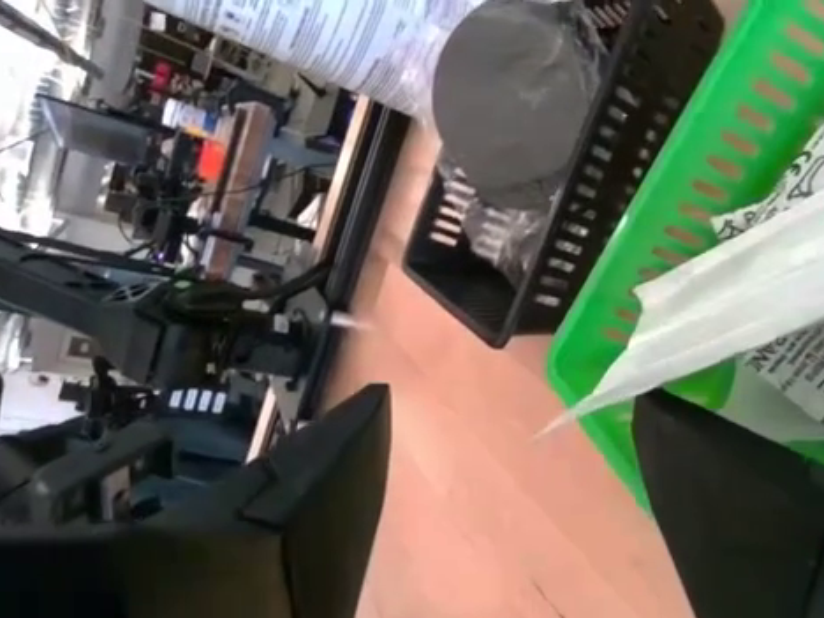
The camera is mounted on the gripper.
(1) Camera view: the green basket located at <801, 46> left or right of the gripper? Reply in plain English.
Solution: Measured against the claw, the green basket located at <801, 46> lies right.
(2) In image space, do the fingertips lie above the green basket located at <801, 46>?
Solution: No.
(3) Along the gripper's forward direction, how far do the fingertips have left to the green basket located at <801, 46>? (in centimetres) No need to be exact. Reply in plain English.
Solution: Only counting the approach direction, the green basket located at <801, 46> is forward of the fingertip plane by 7 centimetres.
